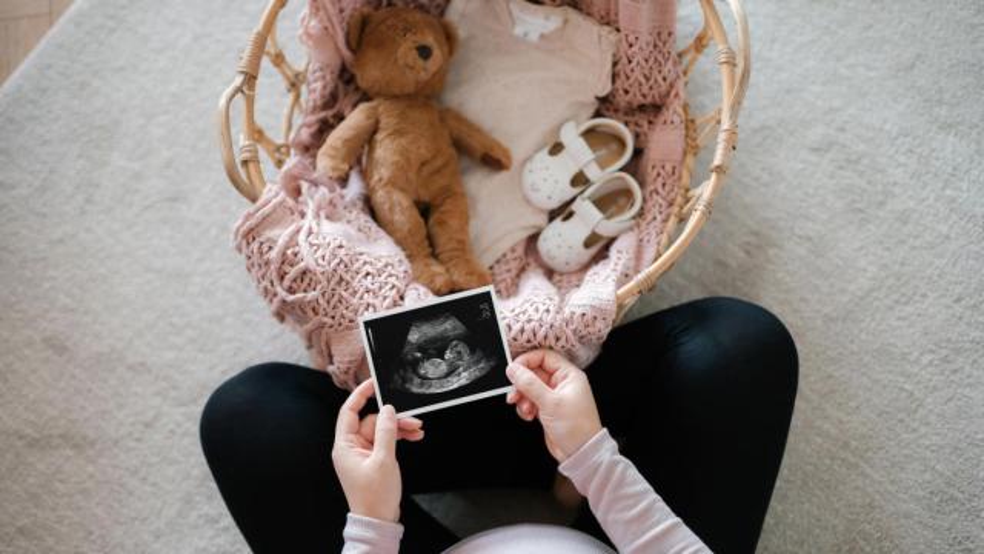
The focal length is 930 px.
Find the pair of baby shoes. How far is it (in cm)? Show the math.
Location: (588, 190)
Edge pixels: (565, 271), (600, 117)
Apparent size = √((600 − 565)² + (271 − 117)²) = 158 px
True size ≈ 14.9 cm
Depth = focal length × true size / apparent size = 930 × 14.9 / 158 = 87.7 cm
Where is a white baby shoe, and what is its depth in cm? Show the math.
Location: (575, 160)
Edge pixels: (525, 194), (628, 128)
Apparent size = √((628 − 525)² + (194 − 128)²) = 122 px
True size ≈ 11.6 cm
Depth = focal length × true size / apparent size = 930 × 11.6 / 122 = 88.4 cm
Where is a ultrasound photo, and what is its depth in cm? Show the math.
Location: (437, 353)
Edge pixels: (369, 367), (505, 336)
Apparent size = √((505 − 369)² + (367 − 336)²) = 139 px
True size ≈ 10.7 cm
Depth = focal length × true size / apparent size = 930 × 10.7 / 139 = 71.6 cm
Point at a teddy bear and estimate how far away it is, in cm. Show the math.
Location: (411, 143)
Edge pixels: (383, 8), (445, 291)
Apparent size = √((445 − 383)² + (291 − 8)²) = 290 px
True size ≈ 25.9 cm
Depth = focal length × true size / apparent size = 930 × 25.9 / 290 = 83.1 cm
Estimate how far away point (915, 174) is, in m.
1.010
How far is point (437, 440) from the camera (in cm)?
78.3
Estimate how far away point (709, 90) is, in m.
1.047
